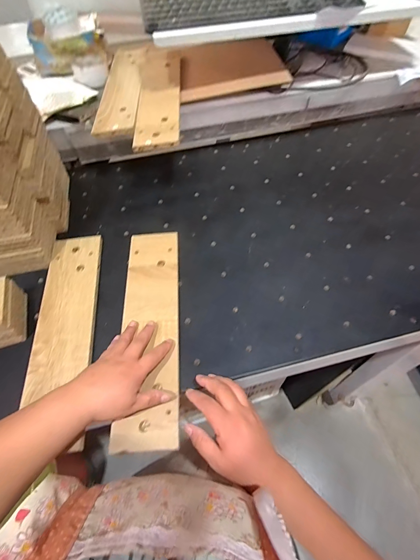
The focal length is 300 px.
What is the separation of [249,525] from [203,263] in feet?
1.304

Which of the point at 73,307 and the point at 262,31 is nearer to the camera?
the point at 73,307

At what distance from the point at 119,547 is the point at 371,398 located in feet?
4.359

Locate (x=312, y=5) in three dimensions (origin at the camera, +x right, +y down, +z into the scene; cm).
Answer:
(19.9, -53.3, 58.0)

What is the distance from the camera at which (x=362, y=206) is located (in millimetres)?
631

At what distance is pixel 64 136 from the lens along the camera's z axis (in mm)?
655

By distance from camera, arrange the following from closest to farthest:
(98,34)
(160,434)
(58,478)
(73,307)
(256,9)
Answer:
1. (58,478)
2. (160,434)
3. (73,307)
4. (256,9)
5. (98,34)

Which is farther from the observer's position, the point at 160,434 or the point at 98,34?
the point at 98,34

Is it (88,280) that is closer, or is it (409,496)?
(88,280)

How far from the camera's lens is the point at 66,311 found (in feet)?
1.632

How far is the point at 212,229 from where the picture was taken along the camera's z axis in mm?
614

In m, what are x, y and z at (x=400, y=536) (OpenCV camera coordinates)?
(0.646, 0.865, 1.010)

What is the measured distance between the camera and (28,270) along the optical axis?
1.807 feet

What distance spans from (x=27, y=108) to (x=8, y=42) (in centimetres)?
92.0

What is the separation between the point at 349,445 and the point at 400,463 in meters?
0.190

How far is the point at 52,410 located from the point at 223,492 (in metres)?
0.198

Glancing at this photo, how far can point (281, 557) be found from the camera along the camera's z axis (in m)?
0.202

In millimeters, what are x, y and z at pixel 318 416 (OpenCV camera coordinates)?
(447, 559, 1226)

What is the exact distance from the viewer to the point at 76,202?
2.176 feet

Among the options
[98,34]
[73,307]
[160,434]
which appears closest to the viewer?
[160,434]

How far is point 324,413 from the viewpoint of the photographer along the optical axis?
4.031ft

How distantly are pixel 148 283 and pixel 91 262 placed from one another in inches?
4.80

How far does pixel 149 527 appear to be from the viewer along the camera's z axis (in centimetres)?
23.5
